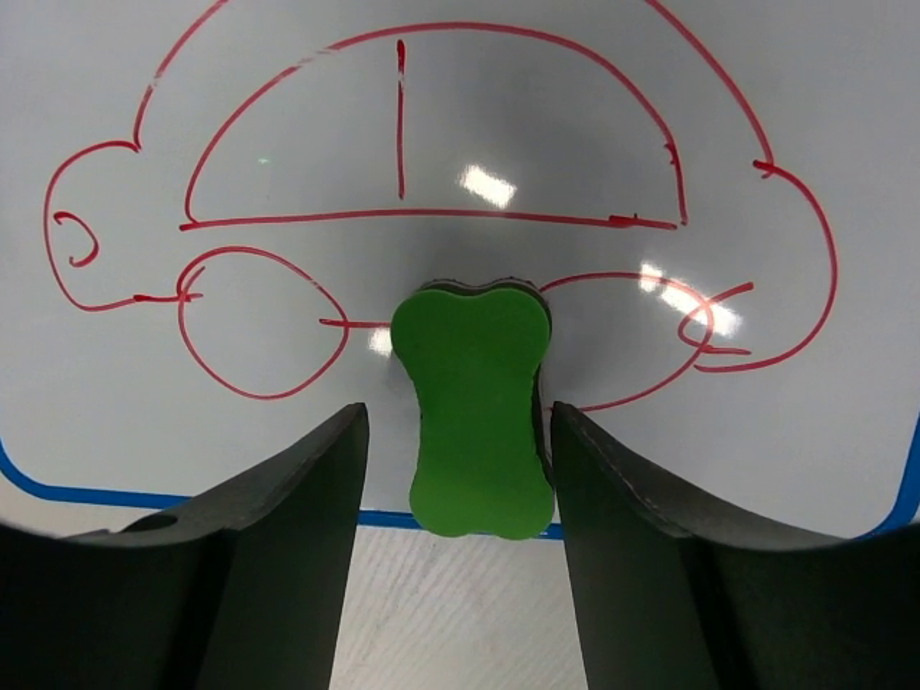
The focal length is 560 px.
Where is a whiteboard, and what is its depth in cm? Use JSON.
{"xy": [237, 178], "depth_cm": 15.7}
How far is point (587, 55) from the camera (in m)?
0.136
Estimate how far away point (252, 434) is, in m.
0.183
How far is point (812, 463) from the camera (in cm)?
16.0
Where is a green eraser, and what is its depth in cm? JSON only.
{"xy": [470, 345], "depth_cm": 14.9}
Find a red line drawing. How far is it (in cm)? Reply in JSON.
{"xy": [52, 216], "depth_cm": 16.9}
